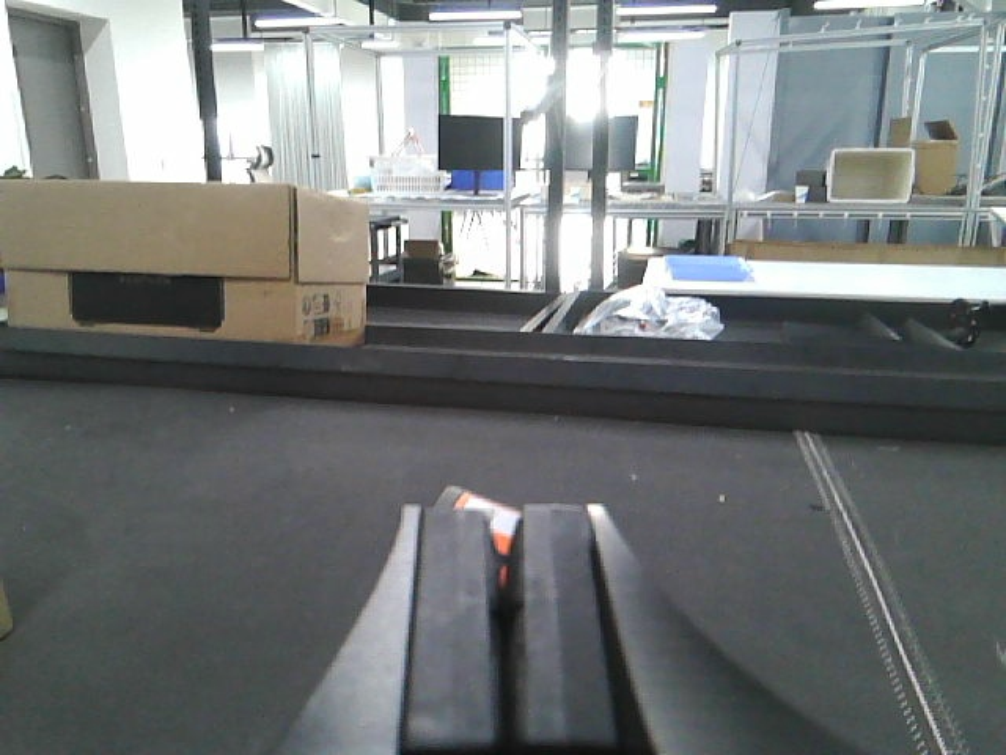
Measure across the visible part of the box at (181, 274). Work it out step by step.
Real size ≈ 21.9 cm
Opposite edges: (179, 335), (186, 184)
Apparent size = √((186 - 179)² + (335 - 184)²) = 151 px
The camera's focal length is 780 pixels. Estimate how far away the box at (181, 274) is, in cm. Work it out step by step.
Distance = focal length × real size / apparent size = 780 × 21.9 / 151 = 113.1 cm
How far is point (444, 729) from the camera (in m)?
0.076
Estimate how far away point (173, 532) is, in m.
0.727
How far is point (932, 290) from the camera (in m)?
2.037
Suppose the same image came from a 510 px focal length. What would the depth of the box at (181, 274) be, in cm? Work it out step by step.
Distance = focal length × real size / apparent size = 510 × 21.9 / 151 = 74.0 cm
